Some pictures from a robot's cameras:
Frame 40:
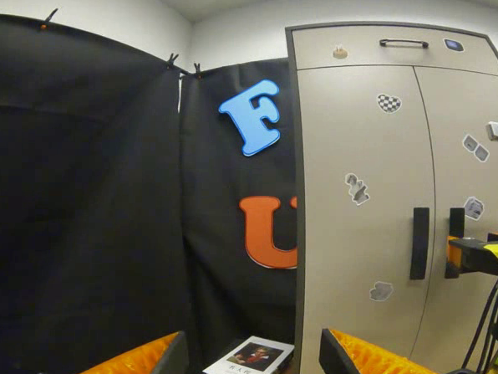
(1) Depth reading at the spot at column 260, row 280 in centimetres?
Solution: 97.3 centimeters
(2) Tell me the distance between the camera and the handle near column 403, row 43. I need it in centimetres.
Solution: 43.4 centimeters
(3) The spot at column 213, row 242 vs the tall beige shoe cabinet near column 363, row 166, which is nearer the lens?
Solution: The tall beige shoe cabinet near column 363, row 166
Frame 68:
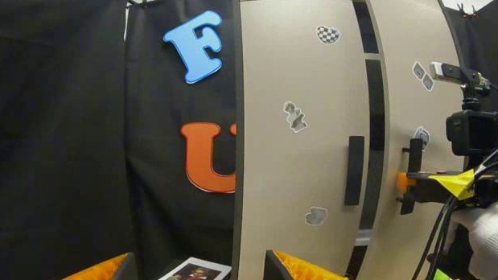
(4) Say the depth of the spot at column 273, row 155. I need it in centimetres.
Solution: 49.9 centimeters
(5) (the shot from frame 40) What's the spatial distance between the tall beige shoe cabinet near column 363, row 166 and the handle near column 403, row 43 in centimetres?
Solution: 34.4 centimeters
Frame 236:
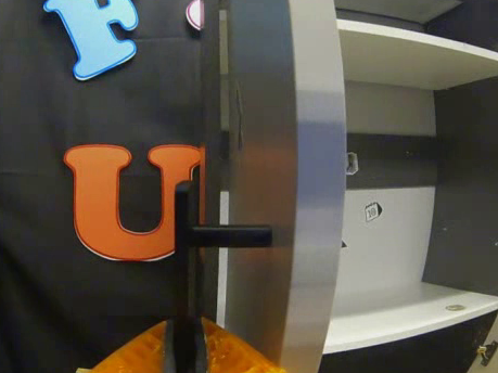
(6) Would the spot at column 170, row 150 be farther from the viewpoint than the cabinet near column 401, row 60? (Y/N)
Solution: Y
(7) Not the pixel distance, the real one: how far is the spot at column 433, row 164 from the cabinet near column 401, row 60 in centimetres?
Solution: 31.6 centimeters
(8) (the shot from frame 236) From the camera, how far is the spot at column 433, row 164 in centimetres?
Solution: 67.8 centimeters
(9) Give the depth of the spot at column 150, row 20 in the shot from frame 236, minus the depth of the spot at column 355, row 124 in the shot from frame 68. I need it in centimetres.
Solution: 26.2 centimeters
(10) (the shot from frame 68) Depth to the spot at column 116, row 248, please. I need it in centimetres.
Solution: 85.9 centimeters
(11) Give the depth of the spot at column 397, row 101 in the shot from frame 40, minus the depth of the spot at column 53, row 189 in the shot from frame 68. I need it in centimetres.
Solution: -19.9 centimeters
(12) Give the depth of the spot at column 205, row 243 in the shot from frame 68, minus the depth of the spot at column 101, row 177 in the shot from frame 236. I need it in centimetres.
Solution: 27.3 centimeters
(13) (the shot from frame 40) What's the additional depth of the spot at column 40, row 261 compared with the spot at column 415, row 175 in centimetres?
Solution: 12.8 centimeters
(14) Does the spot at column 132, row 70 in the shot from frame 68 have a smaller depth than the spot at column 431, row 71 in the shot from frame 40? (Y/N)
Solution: N
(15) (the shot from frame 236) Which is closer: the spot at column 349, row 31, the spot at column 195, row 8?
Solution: The spot at column 349, row 31
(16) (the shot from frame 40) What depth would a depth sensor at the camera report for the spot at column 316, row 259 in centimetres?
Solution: 47.9 centimeters
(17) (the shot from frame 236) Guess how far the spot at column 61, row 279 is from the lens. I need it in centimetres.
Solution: 72.1 centimeters
